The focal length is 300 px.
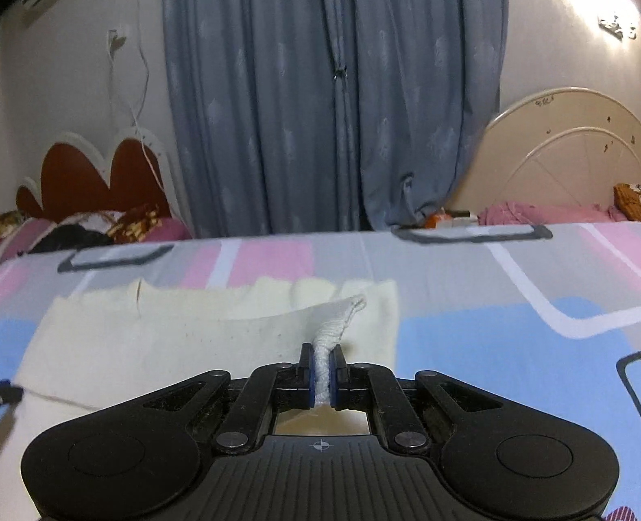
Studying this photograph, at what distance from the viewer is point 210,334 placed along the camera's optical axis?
23.5 cm

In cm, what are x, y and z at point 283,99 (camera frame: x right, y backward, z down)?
(-13.6, -101.3, -60.6)

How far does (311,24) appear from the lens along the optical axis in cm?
87.5

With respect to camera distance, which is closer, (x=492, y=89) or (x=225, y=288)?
(x=225, y=288)

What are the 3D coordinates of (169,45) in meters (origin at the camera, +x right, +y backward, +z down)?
(-0.602, -0.876, -0.879)

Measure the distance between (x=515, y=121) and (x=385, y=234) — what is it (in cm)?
109.7

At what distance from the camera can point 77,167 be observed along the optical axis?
114.3 cm

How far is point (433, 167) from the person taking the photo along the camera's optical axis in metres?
1.033

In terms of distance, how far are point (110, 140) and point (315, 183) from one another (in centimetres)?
103.0

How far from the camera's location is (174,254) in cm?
38.0

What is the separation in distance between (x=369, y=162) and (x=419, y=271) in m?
0.868

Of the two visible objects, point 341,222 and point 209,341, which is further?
point 341,222

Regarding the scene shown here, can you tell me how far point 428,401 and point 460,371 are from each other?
5.59 inches

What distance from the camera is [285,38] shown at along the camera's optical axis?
89.7 centimetres

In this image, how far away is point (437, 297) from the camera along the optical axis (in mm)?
263

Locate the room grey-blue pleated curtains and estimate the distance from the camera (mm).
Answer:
[334, 115], 1065 mm

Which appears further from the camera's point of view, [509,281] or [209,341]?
[509,281]

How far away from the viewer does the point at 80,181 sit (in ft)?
3.840

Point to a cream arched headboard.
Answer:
[565,156]
